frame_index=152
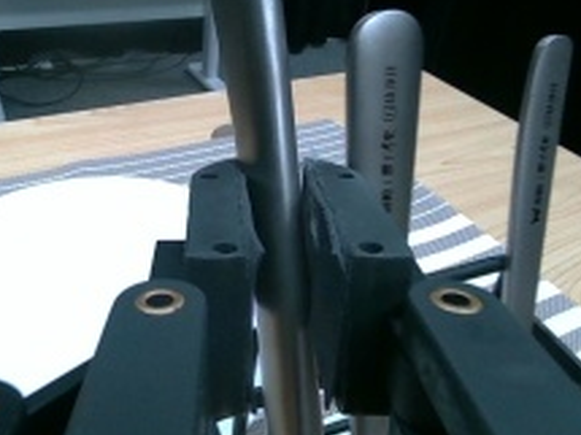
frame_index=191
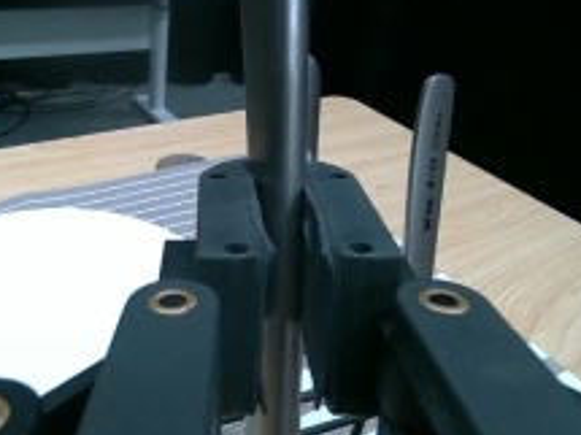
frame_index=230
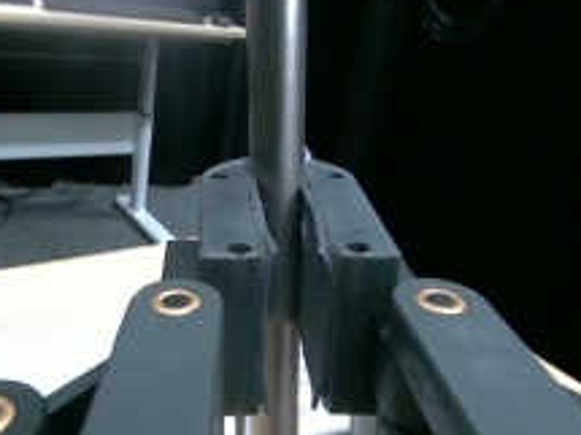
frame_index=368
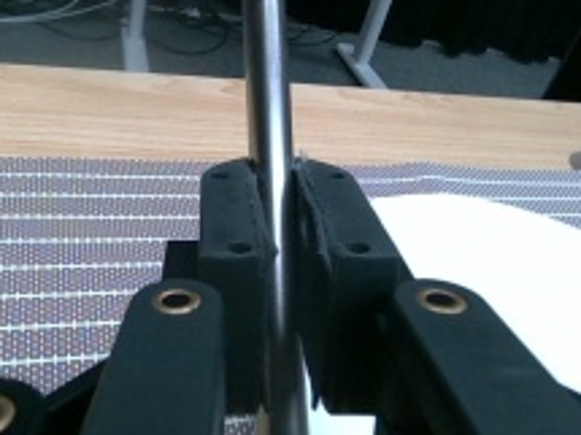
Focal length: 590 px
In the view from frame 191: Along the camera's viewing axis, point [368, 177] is 51.0 cm out.
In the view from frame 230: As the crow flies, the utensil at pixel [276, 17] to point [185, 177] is 240.3 cm.
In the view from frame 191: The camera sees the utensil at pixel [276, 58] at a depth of 9.2 cm.
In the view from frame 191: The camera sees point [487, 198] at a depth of 51.0 cm.
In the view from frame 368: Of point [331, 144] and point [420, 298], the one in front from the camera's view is point [420, 298].
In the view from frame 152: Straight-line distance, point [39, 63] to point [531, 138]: 208.3 cm.
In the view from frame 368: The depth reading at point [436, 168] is 31.6 cm.
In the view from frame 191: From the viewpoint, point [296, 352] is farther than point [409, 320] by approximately 2.7 cm.
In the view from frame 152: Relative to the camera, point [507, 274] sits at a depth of 13.6 cm.
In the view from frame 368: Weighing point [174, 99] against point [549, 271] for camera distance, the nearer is point [549, 271].
